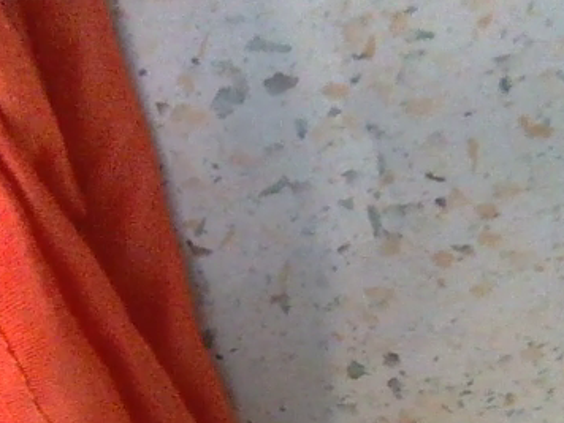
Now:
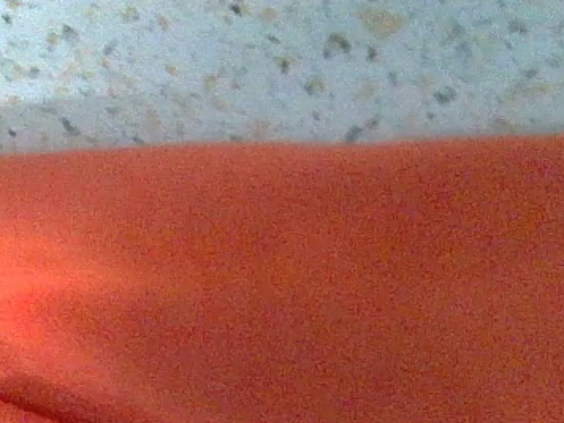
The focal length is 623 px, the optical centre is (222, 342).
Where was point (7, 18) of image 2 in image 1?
out of view
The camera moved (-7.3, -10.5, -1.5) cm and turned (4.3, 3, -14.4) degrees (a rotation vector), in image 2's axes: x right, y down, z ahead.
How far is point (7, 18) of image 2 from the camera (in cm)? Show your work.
Match in image 1: out of view, so can't triangulate
Depth ≈ 10.2 cm
